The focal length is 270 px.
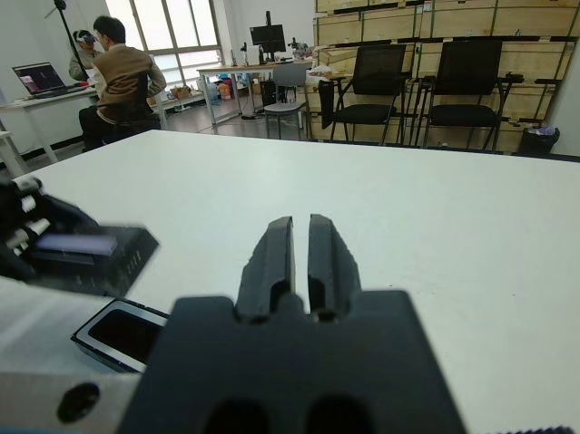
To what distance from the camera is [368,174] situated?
488 mm

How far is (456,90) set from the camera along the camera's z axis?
2077mm

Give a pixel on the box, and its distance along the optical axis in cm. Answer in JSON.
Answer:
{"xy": [122, 334], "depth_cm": 21.6}

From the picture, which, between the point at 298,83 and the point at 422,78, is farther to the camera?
the point at 298,83

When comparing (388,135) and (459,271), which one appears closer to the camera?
(459,271)

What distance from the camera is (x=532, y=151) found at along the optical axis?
1.989 meters

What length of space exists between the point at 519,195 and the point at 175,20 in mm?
5674

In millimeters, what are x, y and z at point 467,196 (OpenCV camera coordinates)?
(265, -31, 394)

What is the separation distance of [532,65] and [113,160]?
2691 mm

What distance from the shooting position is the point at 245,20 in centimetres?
425.1

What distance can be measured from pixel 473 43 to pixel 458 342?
2504 mm

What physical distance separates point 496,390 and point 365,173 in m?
0.379

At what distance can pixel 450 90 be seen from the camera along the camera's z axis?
2.089 metres

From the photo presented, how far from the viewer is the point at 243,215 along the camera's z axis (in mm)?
407

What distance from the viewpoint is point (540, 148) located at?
1.940 m

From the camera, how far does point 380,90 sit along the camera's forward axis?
7.625 feet

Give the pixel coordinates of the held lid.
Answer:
(94, 253)

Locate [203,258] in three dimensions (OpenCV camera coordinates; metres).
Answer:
(-0.103, 0.050, 0.325)

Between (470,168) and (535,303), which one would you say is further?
(470,168)
